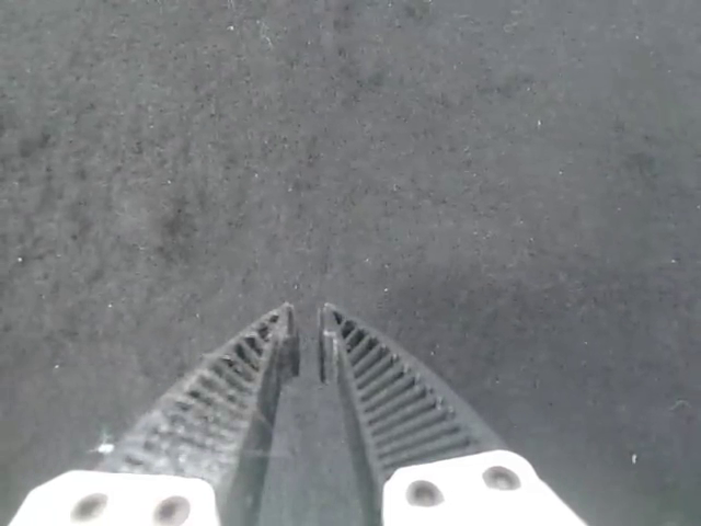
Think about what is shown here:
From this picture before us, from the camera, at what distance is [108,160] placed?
18.5 cm

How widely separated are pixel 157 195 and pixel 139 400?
72mm

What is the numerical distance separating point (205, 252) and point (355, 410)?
0.325 ft

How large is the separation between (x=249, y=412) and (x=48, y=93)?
6.58 inches

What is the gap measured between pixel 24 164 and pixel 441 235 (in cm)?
15.6

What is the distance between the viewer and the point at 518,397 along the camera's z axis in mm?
160

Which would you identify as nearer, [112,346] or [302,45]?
[112,346]

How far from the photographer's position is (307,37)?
7.66 inches

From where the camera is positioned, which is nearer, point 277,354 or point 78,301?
point 277,354

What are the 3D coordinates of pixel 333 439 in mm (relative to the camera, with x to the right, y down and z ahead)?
(-4, 59, 159)

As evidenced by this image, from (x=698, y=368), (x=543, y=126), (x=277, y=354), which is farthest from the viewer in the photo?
(x=543, y=126)

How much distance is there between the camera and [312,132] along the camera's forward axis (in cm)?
18.5

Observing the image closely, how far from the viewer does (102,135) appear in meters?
0.188

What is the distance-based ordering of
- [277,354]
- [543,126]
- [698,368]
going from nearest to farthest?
[277,354] → [698,368] → [543,126]

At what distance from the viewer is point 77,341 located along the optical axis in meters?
0.170

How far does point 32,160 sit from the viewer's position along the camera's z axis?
18.6 cm

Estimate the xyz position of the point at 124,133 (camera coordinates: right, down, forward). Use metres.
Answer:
(-0.083, -0.046, 0.188)

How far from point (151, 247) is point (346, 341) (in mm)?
95

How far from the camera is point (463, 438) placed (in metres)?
0.087

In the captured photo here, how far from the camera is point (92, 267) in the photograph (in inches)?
6.92

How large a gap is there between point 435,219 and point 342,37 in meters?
0.081

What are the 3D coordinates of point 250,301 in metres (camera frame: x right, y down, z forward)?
(-0.033, 0.016, 0.171)

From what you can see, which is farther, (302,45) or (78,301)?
(302,45)
